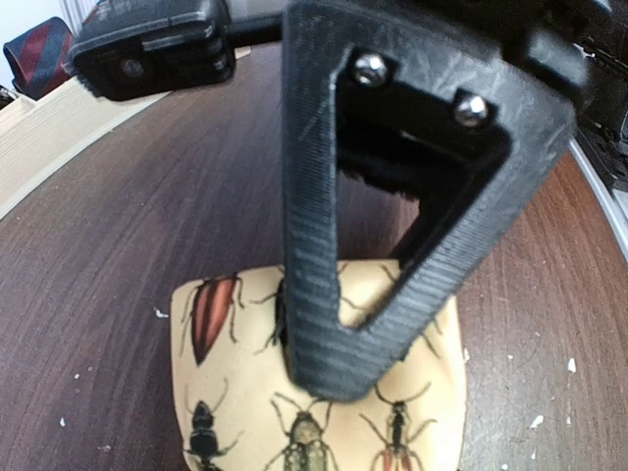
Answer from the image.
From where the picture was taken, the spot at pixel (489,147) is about 6.2 cm away.
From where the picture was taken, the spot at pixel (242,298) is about 6.5 cm away.
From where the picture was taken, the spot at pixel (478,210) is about 6.0 cm away.
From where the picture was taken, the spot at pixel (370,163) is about 9.0 cm away.
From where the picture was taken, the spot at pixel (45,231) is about 15.9 cm away.
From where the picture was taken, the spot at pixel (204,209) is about 16.7 cm away.
